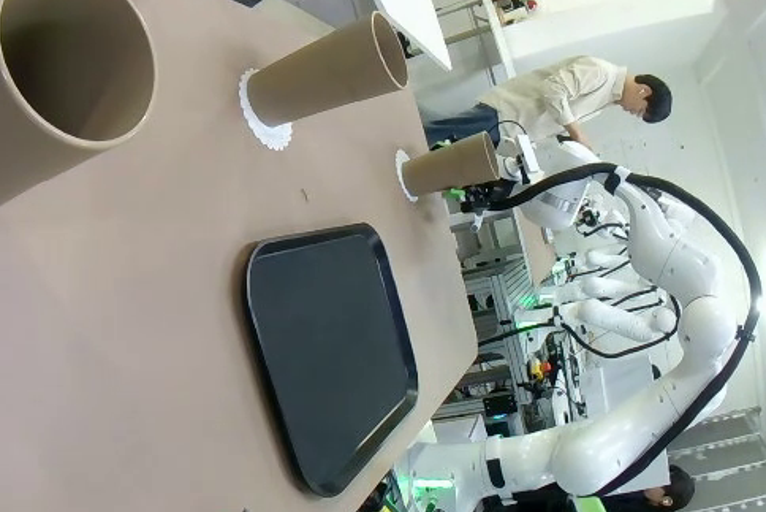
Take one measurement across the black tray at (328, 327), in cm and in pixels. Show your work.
Physical span: about 26.2 cm
Edge pixels: (301, 234), (367, 459)
Span in the image = sqrt((367 - 301)^2 + (459 - 234)^2) = 234 px
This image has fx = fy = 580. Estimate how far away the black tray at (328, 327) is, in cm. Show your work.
Depth = focal length * physical span / span in the image = 580 * 26.2 / 234 = 64.9 cm
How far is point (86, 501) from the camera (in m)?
0.307
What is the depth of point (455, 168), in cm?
95.1
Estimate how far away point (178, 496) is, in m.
0.383
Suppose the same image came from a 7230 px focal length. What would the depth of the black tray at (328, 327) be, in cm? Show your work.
Depth = focal length * physical span / span in the image = 7230 * 26.2 / 234 = 809.5 cm
